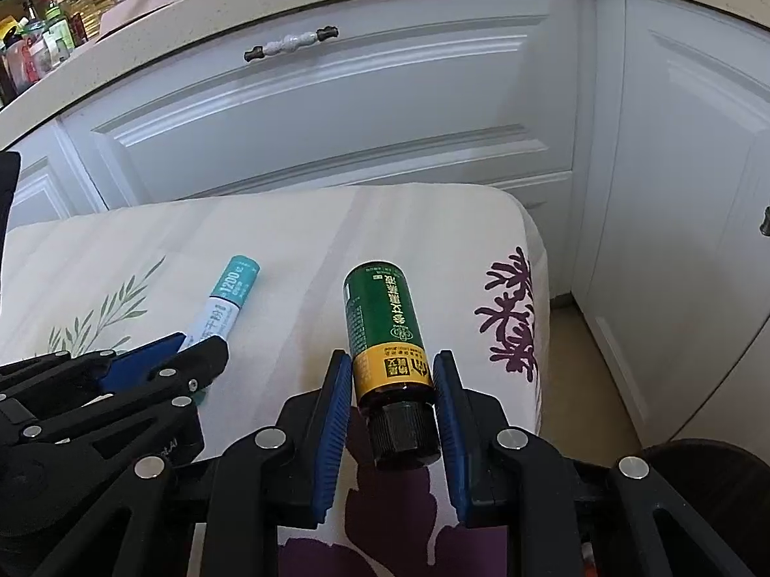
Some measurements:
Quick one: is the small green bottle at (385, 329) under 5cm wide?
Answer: yes
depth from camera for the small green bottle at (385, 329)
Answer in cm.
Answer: Seen from the camera, the small green bottle at (385, 329) lies at a depth of 12.1cm.
